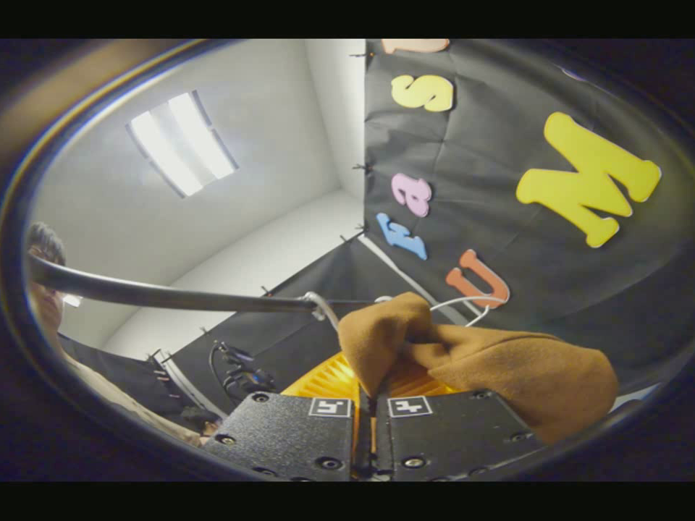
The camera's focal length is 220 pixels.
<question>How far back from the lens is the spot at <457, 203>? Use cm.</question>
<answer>Approx. 62.1 cm.</answer>
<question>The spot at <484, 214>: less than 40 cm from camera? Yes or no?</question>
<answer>No.</answer>
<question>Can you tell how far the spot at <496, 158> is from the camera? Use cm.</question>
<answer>Approx. 39.7 cm.</answer>
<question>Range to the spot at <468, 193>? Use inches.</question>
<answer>Approx. 22.4 in.</answer>
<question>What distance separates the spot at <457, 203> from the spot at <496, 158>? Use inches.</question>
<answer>Approx. 9.7 in.</answer>
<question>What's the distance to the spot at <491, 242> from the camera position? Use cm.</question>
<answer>Approx. 58.0 cm.</answer>
